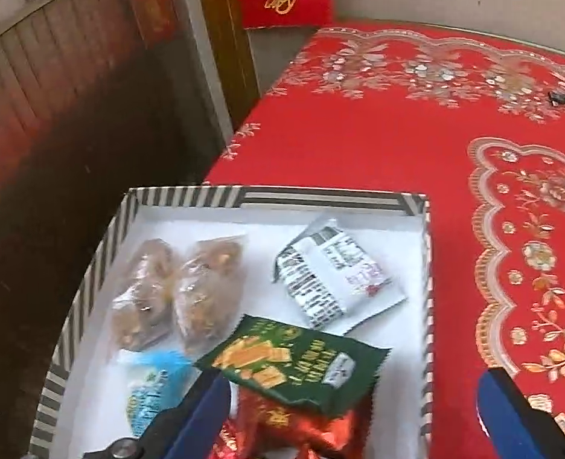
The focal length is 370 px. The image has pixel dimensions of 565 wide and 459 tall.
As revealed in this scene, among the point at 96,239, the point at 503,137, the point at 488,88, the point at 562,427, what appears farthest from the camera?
the point at 96,239

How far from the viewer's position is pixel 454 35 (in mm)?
475

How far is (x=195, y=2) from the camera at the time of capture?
0.511 meters

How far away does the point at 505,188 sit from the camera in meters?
0.264

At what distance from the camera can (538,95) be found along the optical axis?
353mm

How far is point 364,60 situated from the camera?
0.434m

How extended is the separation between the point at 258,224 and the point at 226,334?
8.6 centimetres

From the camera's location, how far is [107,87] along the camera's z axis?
425 mm

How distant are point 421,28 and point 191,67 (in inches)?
15.31

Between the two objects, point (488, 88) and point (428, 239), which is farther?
point (488, 88)

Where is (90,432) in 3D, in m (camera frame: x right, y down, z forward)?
(-0.134, 0.125, 0.194)

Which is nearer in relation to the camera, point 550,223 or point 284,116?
point 550,223

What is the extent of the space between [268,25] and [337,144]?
0.398m

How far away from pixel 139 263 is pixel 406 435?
0.606ft

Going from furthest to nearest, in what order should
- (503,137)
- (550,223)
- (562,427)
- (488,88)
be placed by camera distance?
(488,88)
(503,137)
(550,223)
(562,427)

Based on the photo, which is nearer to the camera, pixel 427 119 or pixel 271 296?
pixel 271 296

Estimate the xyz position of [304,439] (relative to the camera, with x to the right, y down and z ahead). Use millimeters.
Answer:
(7, 98, 154)

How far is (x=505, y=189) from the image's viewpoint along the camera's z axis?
263 mm

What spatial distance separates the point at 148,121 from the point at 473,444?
21.83 inches

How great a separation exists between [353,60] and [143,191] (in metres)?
0.314

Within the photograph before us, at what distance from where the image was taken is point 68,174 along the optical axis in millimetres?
389

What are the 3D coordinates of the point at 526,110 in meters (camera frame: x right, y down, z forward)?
(0.262, -0.144, 0.334)

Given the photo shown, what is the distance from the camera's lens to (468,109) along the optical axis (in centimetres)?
34.2
